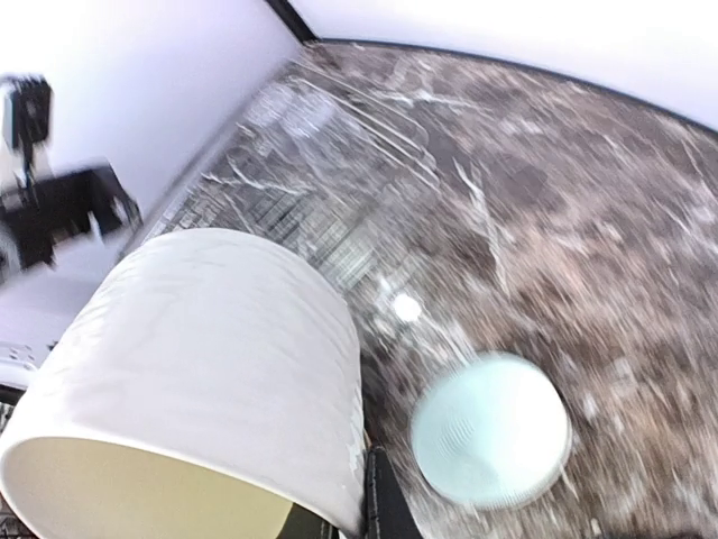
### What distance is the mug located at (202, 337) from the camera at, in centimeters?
Approx. 7 centimeters.

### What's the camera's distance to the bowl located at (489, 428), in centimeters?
Approx. 26 centimeters.

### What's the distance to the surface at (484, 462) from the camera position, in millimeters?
Approx. 263 millimeters.

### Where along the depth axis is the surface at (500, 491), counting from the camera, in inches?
Approx. 9 inches.

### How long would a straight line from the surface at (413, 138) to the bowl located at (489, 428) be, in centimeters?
Approx. 35 centimeters.

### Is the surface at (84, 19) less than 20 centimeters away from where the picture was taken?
Nope.

